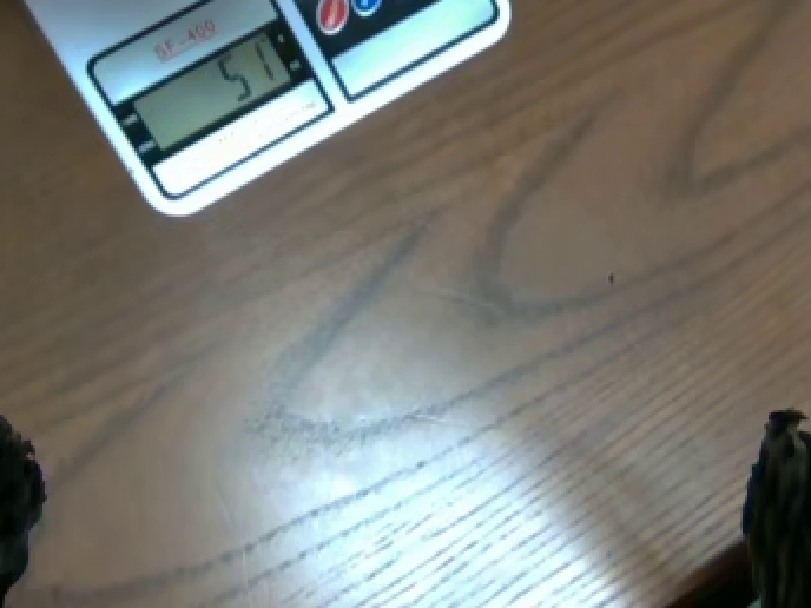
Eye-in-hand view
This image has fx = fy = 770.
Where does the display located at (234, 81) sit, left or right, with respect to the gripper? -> It's left for the display located at (234, 81).
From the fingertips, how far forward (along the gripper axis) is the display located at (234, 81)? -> About 19.1 centimetres.
